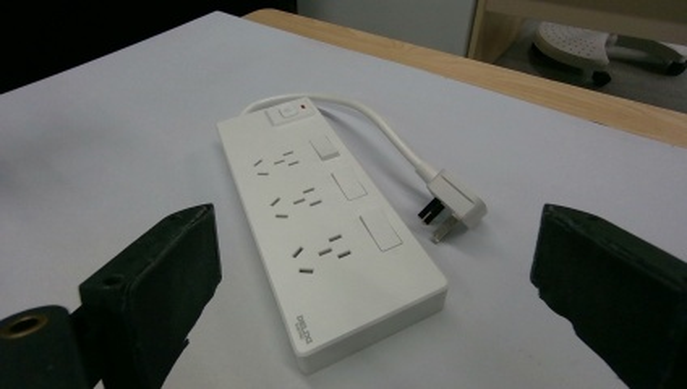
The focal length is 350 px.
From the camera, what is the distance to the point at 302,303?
0.179 m

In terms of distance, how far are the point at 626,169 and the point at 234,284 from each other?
29.8 cm

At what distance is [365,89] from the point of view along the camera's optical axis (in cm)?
36.9

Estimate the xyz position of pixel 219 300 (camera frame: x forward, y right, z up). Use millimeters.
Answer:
(209, -74, -64)

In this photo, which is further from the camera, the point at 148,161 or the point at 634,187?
the point at 148,161

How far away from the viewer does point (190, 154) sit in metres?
0.310

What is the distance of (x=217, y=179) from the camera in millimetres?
286

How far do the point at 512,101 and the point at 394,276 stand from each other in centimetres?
24.3

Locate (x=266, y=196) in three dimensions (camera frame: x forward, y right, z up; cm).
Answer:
(23.4, -5.1, -0.2)

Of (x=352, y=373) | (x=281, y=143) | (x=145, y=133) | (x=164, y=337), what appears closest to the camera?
(x=164, y=337)

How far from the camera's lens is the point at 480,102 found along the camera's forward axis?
0.340 m

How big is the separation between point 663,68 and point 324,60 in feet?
6.061

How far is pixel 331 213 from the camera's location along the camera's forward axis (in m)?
0.220

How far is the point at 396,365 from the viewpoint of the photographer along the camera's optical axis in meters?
0.179

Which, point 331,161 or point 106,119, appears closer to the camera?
point 331,161

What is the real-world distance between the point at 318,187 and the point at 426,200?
81mm

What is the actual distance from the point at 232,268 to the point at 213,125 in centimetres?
17.1

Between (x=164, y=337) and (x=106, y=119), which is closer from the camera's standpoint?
(x=164, y=337)

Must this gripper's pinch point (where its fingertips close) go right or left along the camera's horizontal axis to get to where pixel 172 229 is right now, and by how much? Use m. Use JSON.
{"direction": "left", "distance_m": 0.047}

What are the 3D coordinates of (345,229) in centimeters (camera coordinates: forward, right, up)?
(21.1, 0.2, -2.1)

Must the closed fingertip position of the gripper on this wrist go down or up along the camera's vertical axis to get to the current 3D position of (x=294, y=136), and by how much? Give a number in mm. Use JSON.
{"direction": "up", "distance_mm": 52}

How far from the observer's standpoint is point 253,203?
231 mm

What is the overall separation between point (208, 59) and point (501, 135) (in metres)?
0.358

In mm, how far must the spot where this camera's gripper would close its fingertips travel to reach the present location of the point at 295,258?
98

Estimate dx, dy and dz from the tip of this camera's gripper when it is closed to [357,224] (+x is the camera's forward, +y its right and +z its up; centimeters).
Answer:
(10.0, 0.0, -1.2)

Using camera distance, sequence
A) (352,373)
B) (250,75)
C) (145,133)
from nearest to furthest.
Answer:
(352,373) → (145,133) → (250,75)

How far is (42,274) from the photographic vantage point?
0.230 m
